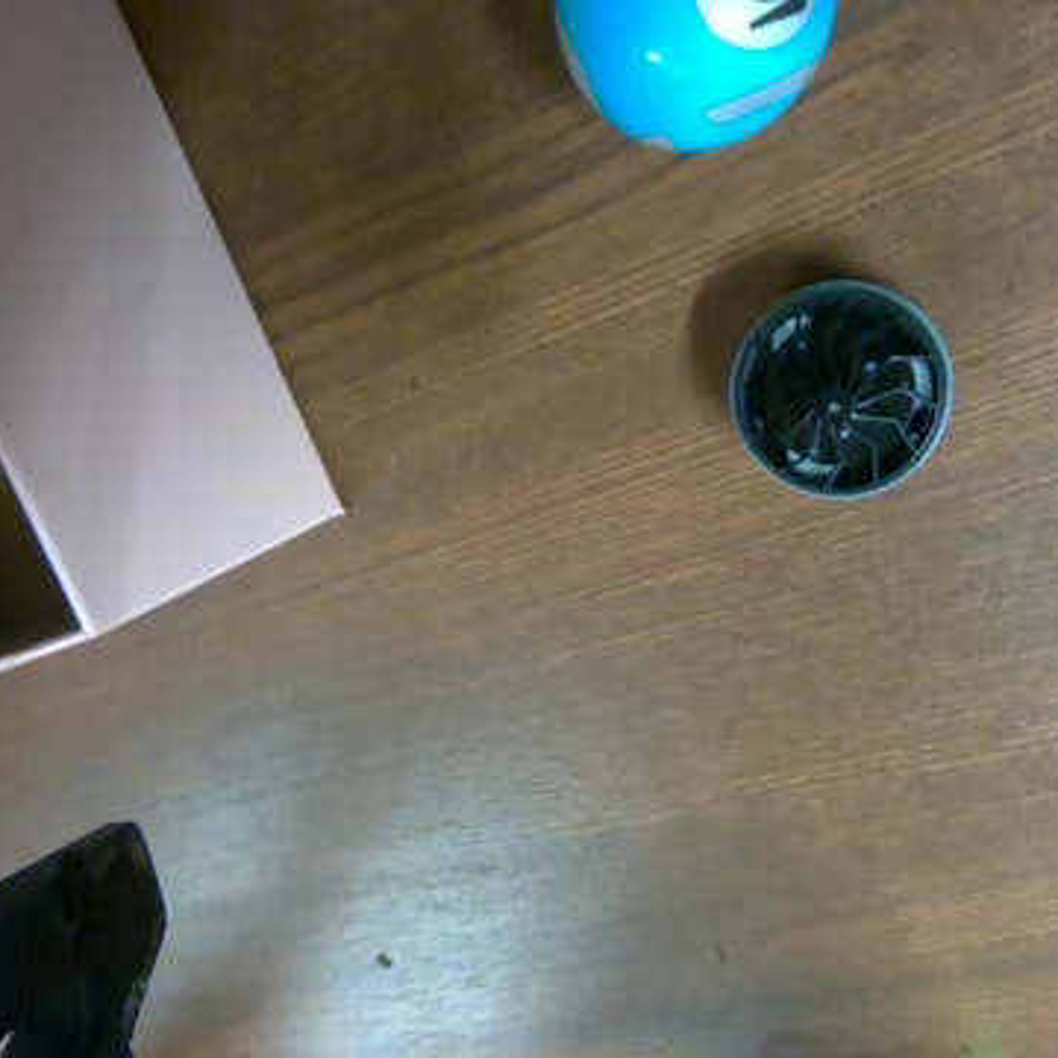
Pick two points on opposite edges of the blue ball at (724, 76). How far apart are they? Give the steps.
Actual size: about 5.0 cm
Endpoints: (574, 76), (809, 76)
Apparent size = 809 - 574 = 235 px
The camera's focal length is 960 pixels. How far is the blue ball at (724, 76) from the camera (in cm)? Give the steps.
Distance = focal length * actual size / apparent size = 960 * 5.0 / 235 = 20.4 cm
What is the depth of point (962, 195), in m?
0.232
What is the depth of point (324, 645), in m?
0.330
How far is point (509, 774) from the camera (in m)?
0.323
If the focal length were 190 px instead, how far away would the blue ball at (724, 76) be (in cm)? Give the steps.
Distance = focal length * actual size / apparent size = 190 * 5.0 / 235 = 4.0 cm
